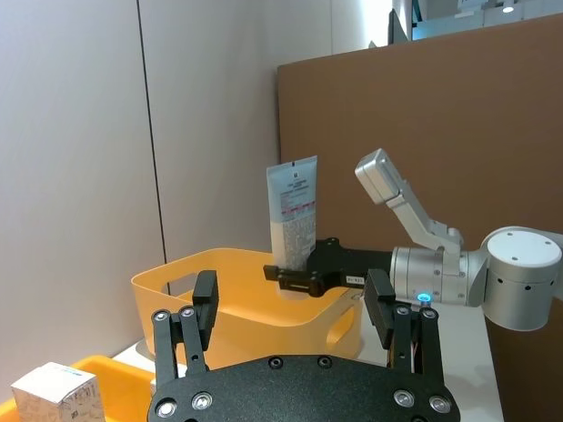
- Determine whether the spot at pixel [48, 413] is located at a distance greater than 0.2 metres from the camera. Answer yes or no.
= yes
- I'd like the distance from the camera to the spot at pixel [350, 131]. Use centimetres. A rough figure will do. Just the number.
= 86
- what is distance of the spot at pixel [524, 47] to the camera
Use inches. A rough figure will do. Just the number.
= 26
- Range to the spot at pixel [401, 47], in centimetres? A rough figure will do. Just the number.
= 76
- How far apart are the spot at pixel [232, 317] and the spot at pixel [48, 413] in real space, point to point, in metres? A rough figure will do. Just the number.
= 0.18
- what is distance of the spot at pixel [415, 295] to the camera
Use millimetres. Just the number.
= 368
